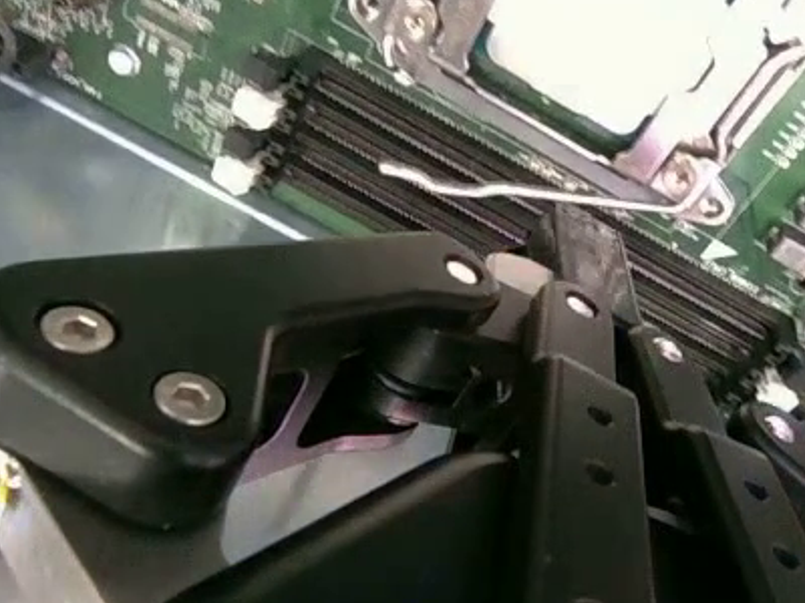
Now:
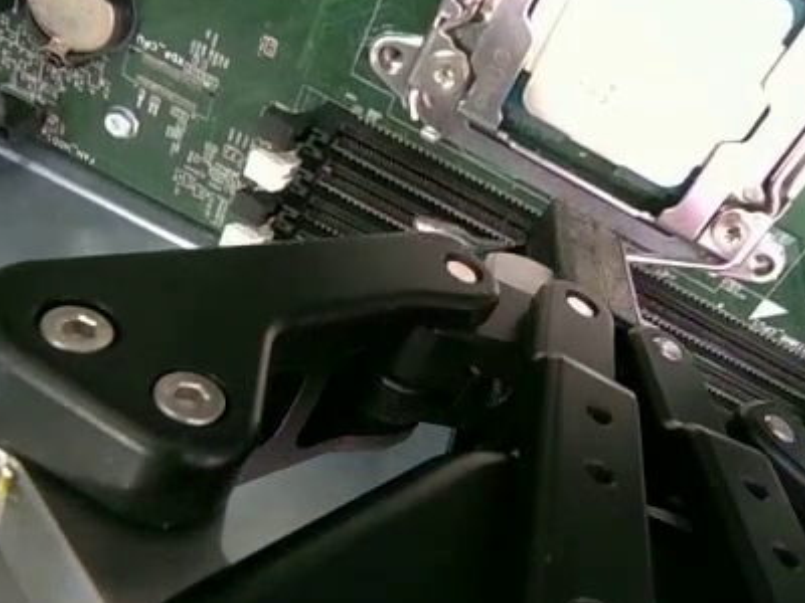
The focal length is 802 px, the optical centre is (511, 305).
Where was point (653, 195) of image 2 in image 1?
[608, 141]
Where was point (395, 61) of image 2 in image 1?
[372, 9]
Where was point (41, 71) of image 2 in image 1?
[49, 11]
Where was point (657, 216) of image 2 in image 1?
[612, 159]
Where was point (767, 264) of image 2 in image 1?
[717, 208]
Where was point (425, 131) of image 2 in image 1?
[400, 75]
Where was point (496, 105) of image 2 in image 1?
[462, 53]
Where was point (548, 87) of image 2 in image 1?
[509, 37]
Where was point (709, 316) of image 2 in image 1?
[664, 256]
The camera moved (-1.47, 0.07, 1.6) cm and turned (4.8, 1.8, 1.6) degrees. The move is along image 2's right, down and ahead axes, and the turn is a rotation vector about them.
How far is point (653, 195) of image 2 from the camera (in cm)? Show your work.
Match in image 1: (608, 141)
Lens distortion: small
Without the rotation = (608, 141) rotated by (-4.8, -1.8, -1.6) degrees = (578, 208)
Parallax in x = 578 − 653 = -75 px
Pixels from centre = 578 − 511 = 67 px
Depth = (focal length × move right − pixels from centre × move ahead) / parallax = (802 × (-1.47) − 67 × 1.6) / (-75) = (-1178.94 − 107.2) / (-75) = -1286.14 / (-75) = 17.1 cm
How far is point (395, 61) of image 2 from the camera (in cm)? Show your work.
Match in image 1: (372, 9)
Lens distortion: small
Without the rotation = (372, 9) rotated by (-4.8, -1.8, -1.6) degrees = (343, 86)
Parallax in x = 343 − 395 = -52 px
Pixels from centre = 343 − 511 = -168 px
Depth = (focal length × move right − pixels from centre × move ahead) / parallax = (802 × (-1.47) − (-168) × 1.6) / (-52) = (-1178.94 − (-268.8)) / (-52) = -910.14 / (-52) = 17.5 cm
